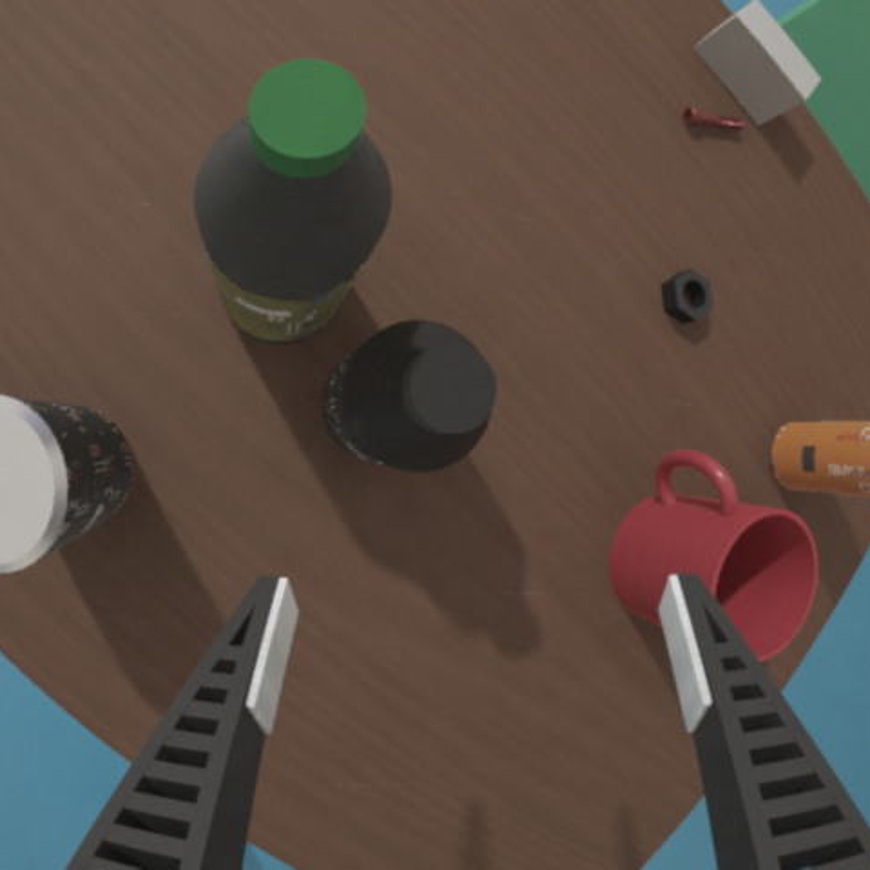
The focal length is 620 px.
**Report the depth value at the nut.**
408 mm

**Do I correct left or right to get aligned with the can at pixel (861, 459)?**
right

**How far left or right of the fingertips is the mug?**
122 mm right

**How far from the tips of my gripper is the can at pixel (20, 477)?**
169 mm

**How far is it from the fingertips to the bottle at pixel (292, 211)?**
118 mm

